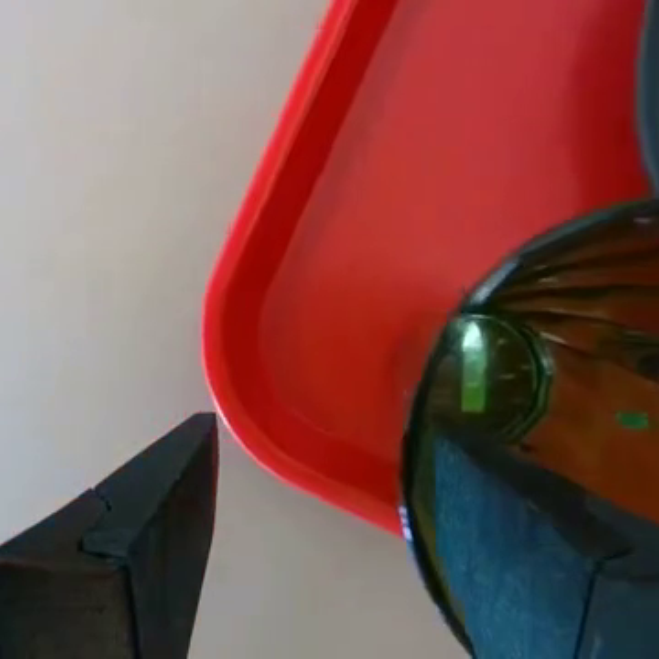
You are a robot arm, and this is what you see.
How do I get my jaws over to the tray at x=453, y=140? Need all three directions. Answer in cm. right 6.3 cm, up 4.9 cm, forward 14.8 cm
